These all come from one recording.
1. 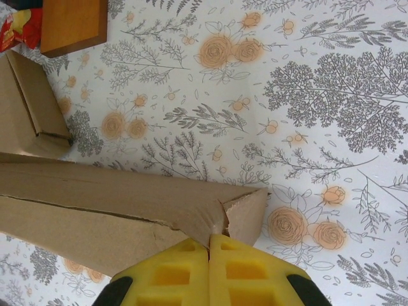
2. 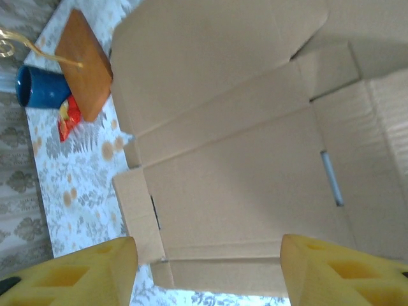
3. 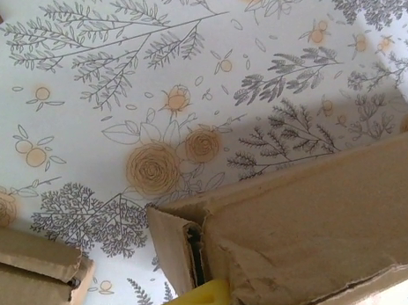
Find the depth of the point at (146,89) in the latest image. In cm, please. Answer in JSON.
{"estimate_cm": 25.5}
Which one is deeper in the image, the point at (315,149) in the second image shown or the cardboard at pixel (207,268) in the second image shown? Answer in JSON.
{"estimate": "cardboard at pixel (207,268) in the second image shown"}
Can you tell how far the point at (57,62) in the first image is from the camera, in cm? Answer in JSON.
{"estimate_cm": 40.7}
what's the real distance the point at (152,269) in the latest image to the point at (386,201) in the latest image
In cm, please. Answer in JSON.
{"estimate_cm": 20.1}
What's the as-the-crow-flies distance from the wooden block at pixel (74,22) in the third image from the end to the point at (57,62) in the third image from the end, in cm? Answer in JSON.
{"estimate_cm": 7.2}
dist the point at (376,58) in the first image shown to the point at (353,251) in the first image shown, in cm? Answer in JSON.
{"estimate_cm": 19.1}
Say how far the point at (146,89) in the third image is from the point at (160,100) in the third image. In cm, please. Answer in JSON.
{"estimate_cm": 1.3}
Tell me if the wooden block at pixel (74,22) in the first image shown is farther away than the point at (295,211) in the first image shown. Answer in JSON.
{"estimate": true}
